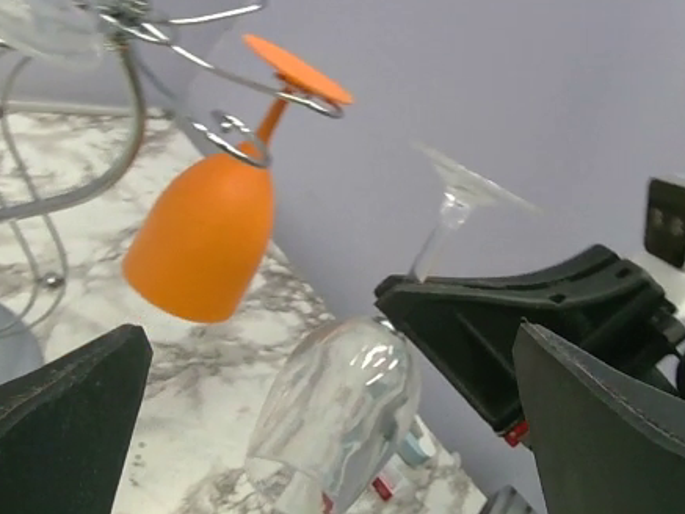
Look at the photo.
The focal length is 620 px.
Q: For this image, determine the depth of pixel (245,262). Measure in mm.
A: 394 millimetres
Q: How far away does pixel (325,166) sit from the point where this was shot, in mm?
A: 874 millimetres
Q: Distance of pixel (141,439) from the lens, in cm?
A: 53.1 centimetres
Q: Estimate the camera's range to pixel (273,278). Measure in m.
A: 0.825 metres
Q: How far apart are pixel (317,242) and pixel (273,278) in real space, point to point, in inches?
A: 4.1 inches
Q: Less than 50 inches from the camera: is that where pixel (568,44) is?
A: Yep
